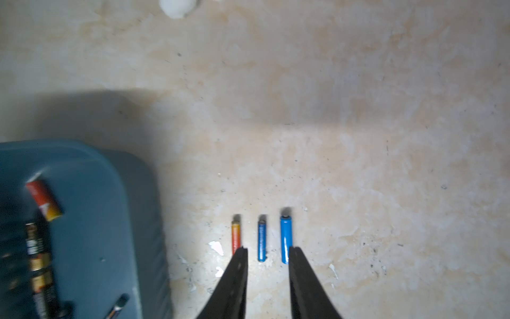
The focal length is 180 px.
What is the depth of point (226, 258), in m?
0.21
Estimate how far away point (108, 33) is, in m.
0.20
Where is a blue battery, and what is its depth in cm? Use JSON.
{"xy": [262, 238], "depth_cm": 20.5}
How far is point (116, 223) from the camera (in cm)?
20.2
